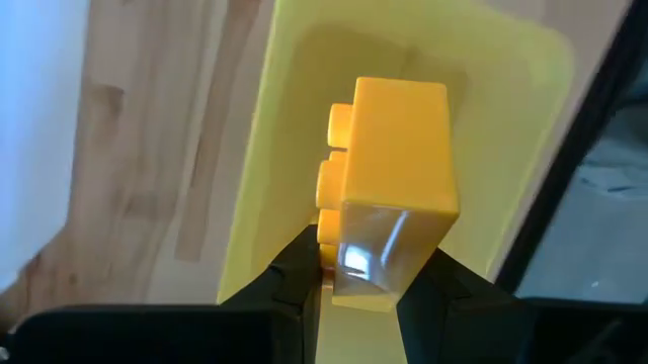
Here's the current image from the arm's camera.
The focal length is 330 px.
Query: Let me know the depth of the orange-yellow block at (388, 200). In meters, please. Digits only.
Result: 0.057
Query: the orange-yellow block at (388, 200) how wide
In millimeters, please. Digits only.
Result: 29
